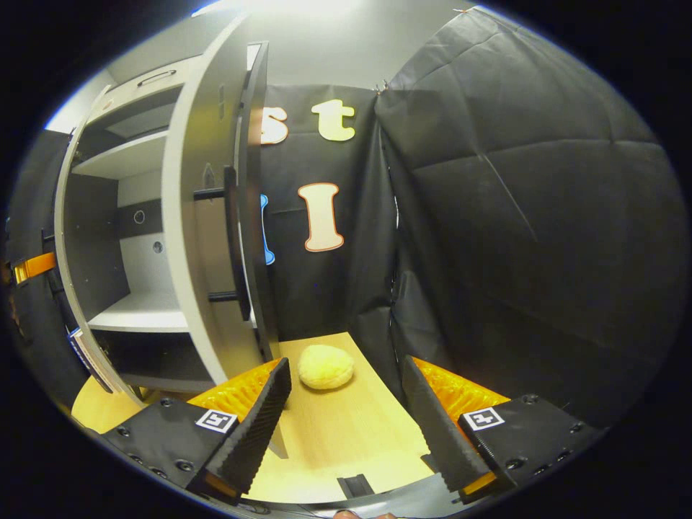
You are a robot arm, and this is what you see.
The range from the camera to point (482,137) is three hundred seventy-five millimetres.
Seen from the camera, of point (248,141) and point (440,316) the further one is point (440,316).
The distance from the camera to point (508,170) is three hundred forty-eight millimetres.
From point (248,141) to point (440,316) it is seven hundred eighty-seven millimetres.
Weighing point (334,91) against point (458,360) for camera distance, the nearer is point (458,360).
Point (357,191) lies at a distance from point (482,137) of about five hundred sixty-one millimetres.
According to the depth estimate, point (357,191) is eight hundred seventy-three millimetres from the camera.
